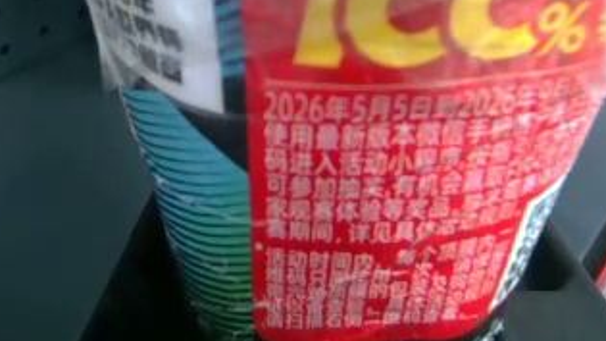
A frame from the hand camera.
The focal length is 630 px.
Q: What's the camera's distance to pixel 52,49?
A: 357 mm
Q: Give me the range from the camera to pixel 12,58.
A: 338 mm
Q: Say whether pixel 31,286 sits closer to the lens than pixel 605,157 does. Reply YES or NO.
A: YES
Q: What distance is pixel 49,49 from the camera at?
A: 355 mm
